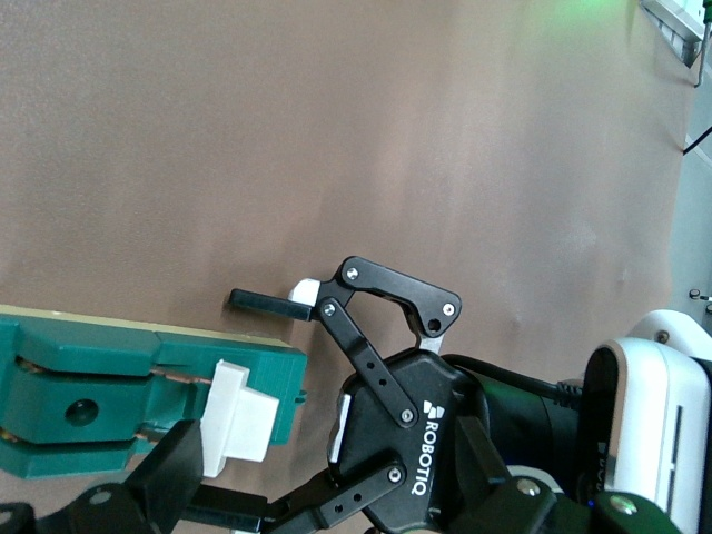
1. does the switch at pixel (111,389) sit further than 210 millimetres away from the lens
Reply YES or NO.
NO.
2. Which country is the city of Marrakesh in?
Marrakesh is in Morocco.
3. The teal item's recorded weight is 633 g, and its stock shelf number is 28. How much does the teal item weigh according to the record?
The teal item's recorded weight is 633 g.
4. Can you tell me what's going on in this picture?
A black Robotiq gripper is positioned next to a teal device with a white protruding piece, above a smooth brownish surface.
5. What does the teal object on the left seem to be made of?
It seems to be made of hard molded plastic.
